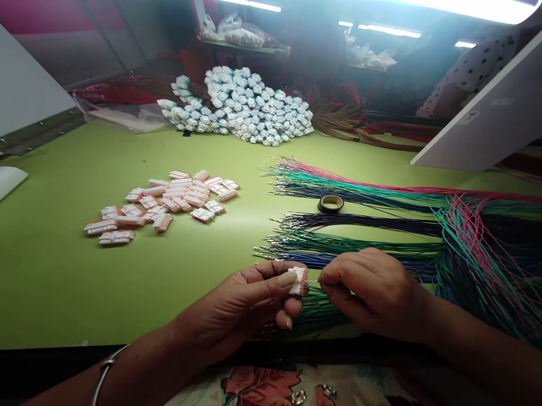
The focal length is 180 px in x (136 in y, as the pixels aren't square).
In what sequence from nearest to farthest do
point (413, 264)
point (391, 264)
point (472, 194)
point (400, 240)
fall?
point (391, 264)
point (413, 264)
point (400, 240)
point (472, 194)

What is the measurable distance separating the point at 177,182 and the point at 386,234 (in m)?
0.396

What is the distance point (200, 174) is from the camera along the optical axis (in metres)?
0.369

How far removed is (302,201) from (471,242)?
1.004 ft

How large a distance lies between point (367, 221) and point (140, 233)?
36.3 cm

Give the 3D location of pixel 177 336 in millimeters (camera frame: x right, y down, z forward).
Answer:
(-72, 140, 153)

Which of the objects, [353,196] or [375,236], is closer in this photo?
[375,236]

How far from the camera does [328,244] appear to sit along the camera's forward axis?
0.268 m

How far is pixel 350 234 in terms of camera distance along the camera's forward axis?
281mm

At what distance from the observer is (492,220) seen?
11.23 inches

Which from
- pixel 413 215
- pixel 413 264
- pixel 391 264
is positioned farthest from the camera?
pixel 413 215

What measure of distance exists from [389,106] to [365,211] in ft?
6.479

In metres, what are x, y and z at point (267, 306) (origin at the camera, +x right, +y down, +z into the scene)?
(-0.003, 0.146, 0.189)

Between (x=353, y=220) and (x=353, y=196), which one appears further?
(x=353, y=196)

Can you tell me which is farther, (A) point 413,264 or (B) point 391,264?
(A) point 413,264

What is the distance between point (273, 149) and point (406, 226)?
38.9 cm

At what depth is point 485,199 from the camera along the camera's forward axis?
0.312 m

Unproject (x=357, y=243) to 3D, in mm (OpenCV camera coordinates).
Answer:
(142, 88, 267)

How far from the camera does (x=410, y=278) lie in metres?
0.137

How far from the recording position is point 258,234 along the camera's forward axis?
289mm

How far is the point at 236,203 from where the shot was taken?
1.124 feet

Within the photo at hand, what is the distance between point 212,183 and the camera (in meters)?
0.360

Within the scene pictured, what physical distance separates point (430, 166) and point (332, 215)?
40.6 cm
